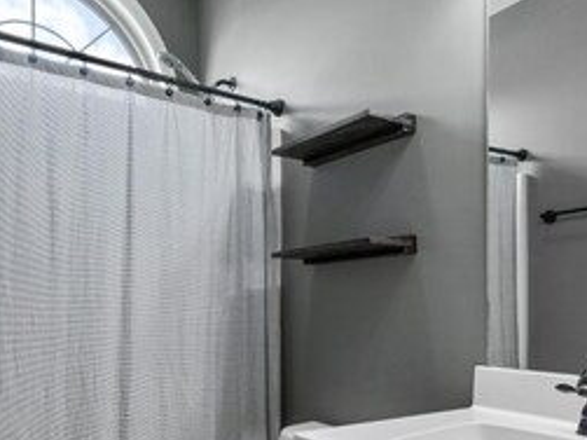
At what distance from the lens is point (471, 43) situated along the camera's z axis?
1563 millimetres

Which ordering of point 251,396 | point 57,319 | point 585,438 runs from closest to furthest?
point 585,438
point 57,319
point 251,396

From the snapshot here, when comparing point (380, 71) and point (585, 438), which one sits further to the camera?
point (380, 71)

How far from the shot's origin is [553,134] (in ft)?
4.51

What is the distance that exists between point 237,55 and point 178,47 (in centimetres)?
45

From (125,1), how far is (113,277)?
4.97 feet

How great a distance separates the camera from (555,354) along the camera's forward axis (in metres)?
1.28

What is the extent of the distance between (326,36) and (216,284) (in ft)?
3.00

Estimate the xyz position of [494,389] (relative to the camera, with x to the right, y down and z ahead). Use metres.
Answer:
(0.48, 0.42, 1.35)

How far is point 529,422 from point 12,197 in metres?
1.47

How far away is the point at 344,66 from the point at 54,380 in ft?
4.41

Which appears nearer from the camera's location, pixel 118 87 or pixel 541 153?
pixel 541 153

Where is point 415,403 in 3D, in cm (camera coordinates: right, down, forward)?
(34, 53, 155)

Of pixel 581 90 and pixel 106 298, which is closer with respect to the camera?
pixel 581 90

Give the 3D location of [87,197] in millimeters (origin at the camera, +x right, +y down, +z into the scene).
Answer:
(-646, -55, 1745)

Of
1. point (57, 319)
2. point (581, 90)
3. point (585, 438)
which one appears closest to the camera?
point (585, 438)

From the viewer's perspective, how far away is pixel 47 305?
1.61 m

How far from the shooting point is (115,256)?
5.76 ft

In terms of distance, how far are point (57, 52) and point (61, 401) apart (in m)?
1.05

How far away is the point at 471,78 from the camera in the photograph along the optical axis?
61.0 inches

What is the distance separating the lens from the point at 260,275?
2055 millimetres

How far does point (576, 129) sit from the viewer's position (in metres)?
1.34

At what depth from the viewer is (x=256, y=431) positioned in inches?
76.0
